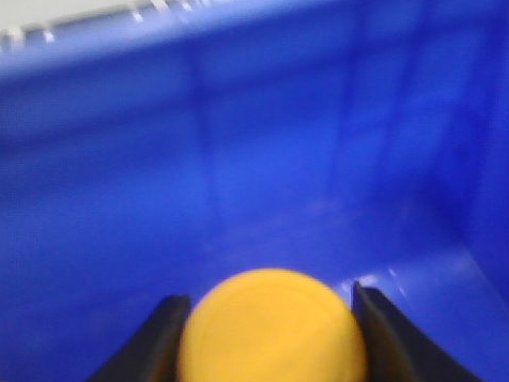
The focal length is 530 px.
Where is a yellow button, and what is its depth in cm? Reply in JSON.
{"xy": [272, 354], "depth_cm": 10.3}
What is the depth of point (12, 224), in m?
0.217
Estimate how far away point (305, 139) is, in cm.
24.8
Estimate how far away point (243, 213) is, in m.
0.274
